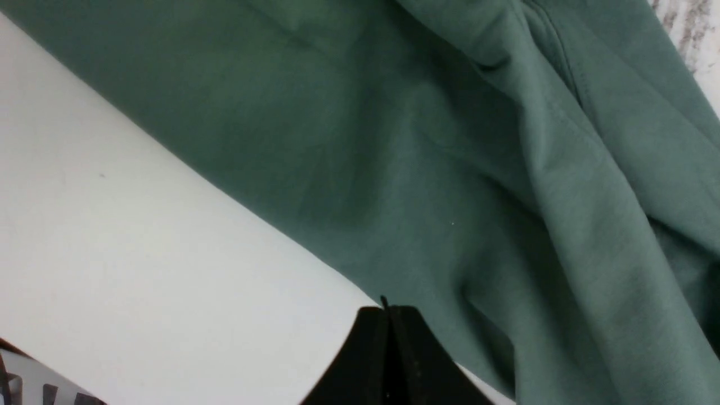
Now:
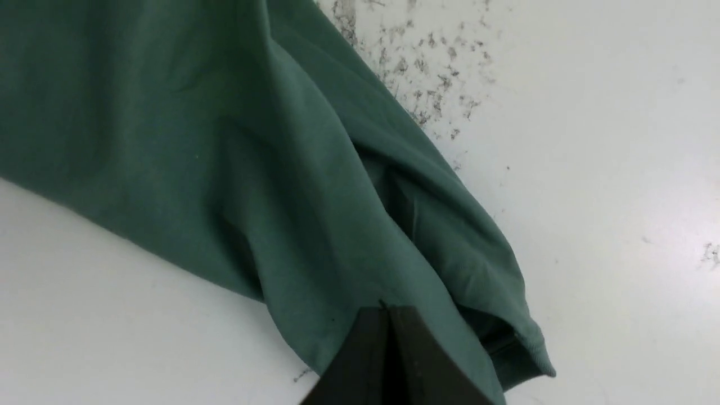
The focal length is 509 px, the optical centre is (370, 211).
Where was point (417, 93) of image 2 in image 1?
out of view
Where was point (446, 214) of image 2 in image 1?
out of view
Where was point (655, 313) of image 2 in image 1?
out of view
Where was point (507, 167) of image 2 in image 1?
out of view
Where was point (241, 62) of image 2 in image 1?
out of view
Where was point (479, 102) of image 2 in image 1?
out of view
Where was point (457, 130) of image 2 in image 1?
out of view
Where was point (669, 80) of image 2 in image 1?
out of view
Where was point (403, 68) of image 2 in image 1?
out of view
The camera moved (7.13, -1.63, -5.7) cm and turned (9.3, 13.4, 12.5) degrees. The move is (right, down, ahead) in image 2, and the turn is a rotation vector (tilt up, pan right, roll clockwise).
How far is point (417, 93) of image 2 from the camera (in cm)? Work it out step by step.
In image 1: out of view, so can't triangulate
Depth by eye ≈ 29.6 cm
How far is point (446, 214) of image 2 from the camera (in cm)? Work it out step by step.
In image 1: out of view, so can't triangulate
Depth by eye ≈ 28.5 cm
